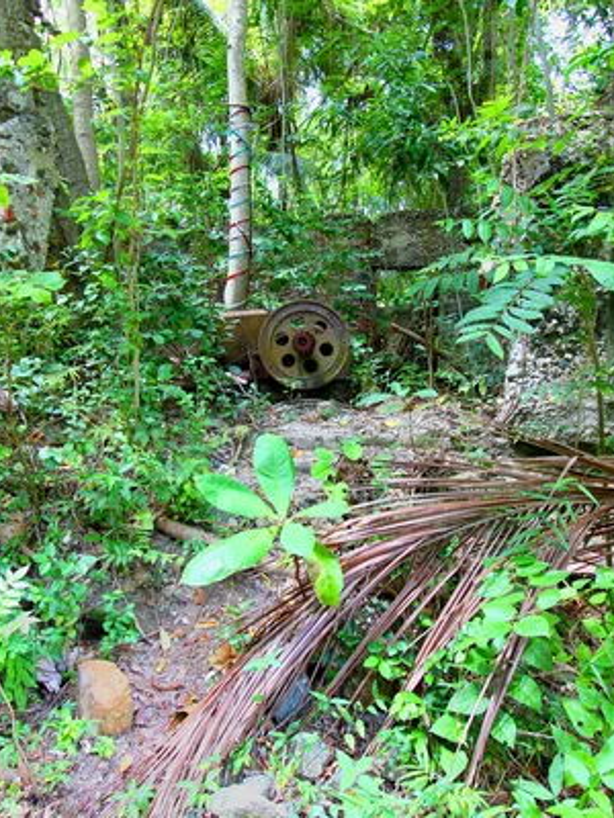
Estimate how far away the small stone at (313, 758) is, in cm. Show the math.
Endpoints: (313, 732), (313, 779)
Actual size: about 11.9 cm
Apparent size = 779 - 732 = 47 px
Focal length: about 630 px
Distance from the camera = focal length * actual size / apparent size = 630 * 11.9 / 47 = 159.5 cm
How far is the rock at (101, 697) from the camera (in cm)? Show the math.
Endpoints: (105, 660), (105, 735)
Actual size: about 22.4 cm
Apparent size = 735 - 660 = 75 px
Distance from the camera = focal length * actual size / apparent size = 630 * 22.4 / 75 = 188.2 cm
